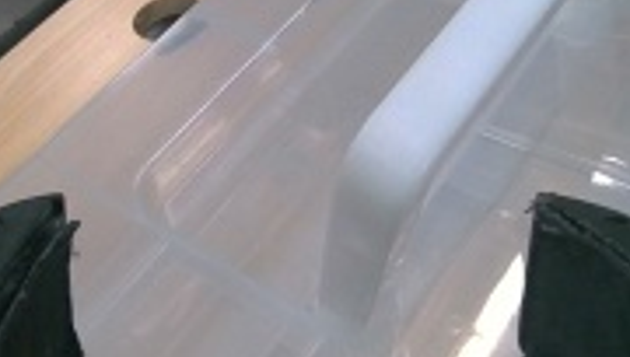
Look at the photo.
How far is the spot at (8,68) from the spot at (505,29)? Reply in plain English.
Answer:
I get 44.6 centimeters.
distance from camera to the spot at (386,211)? Reply in plain English.
Answer:
About 11.9 centimeters from the camera.
What distance is the spot at (561,327) from the camera at? Reply in plain English.
Answer:
Somewhere near 10.1 centimeters.
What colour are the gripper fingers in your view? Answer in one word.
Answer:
Black
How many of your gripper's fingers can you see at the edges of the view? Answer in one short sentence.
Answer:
I can see two gripper fingers.
what depth is the spot at (505,29) at
Reply in plain English.
Answer:
13.1 centimeters or so.
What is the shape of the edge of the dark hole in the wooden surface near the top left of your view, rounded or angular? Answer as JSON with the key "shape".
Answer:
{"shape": "rounded"}
